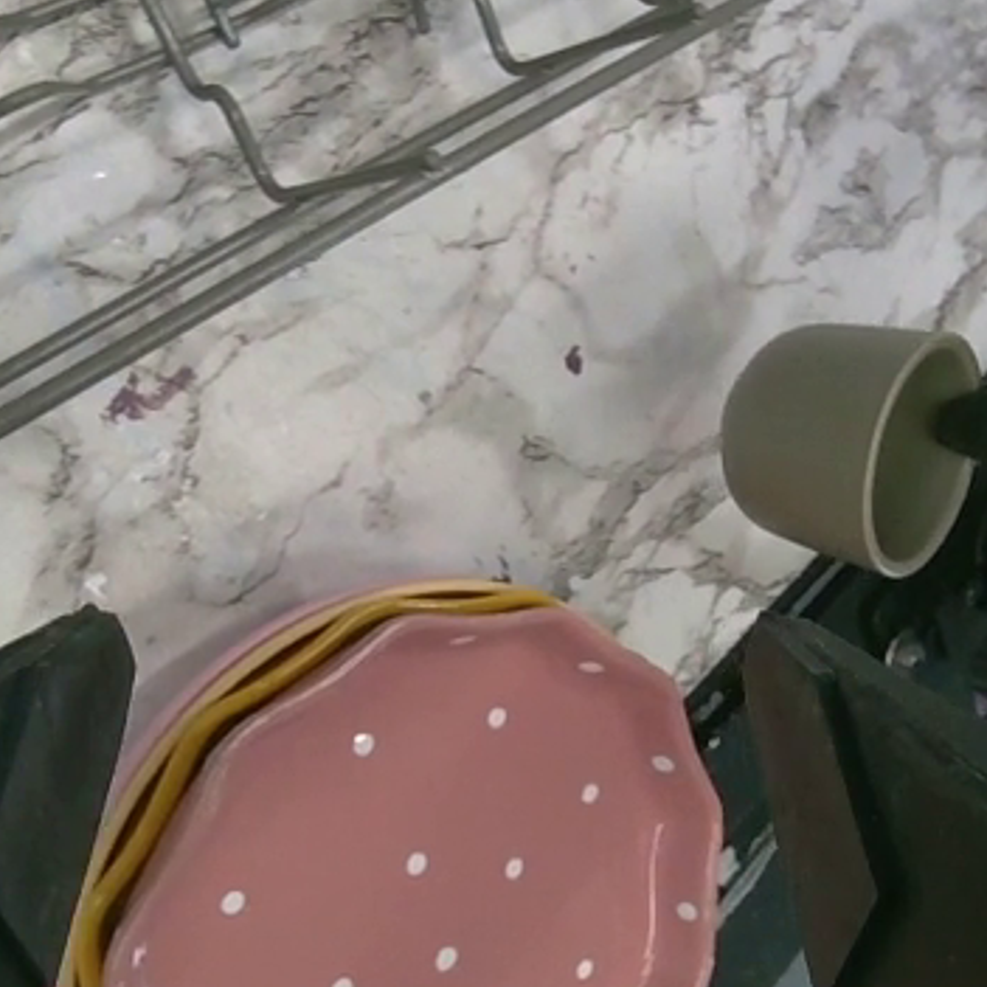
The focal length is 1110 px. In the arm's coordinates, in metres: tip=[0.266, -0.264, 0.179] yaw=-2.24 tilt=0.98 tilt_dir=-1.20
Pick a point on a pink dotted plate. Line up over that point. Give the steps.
Pink dotted plate: at (414, 937)
Spot straight below the gripper: (72, 538)
Error right in the picture ~ 0.074 m
Error up in the picture ~ -0.110 m
Picture right, in the arm's axes = (cos(yaw), sin(yaw)) = (cos(-2.24), sin(-2.24)) = (-0.620, -0.784)
Picture up, in the arm's axes = (-sin(yaw), cos(yaw)) = (0.784, -0.620)
Move = error right * picture right + error up * picture up = 0.074 * (-0.620, -0.784) + (-0.110) * (0.784, -0.620) = (-0.132, 0.010) m
Target = tip + move = (0.266, -0.264) + (-0.132, 0.010) = (0.134, -0.254) m
Length of the move = sqrt((-0.132)**2 + 0.010**2) = 0.132 m
Lined up already (within 0.02 m)? 0.132 >= 0.02, so no
